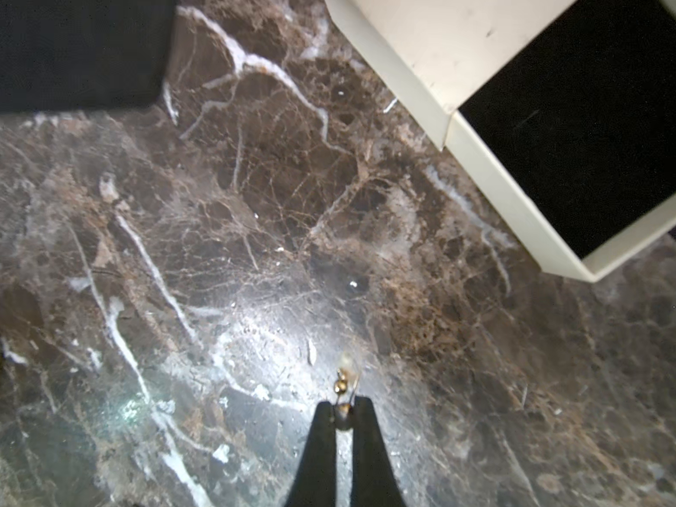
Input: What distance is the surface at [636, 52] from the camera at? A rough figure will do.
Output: The depth is 93 mm.
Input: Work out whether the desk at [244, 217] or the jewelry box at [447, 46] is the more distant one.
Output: It would be the desk.
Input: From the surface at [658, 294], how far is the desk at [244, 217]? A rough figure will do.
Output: I'd say 178 mm.
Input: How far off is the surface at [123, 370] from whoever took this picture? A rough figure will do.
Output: Estimated at 170 mm.
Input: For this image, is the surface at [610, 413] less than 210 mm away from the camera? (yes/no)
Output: Yes.
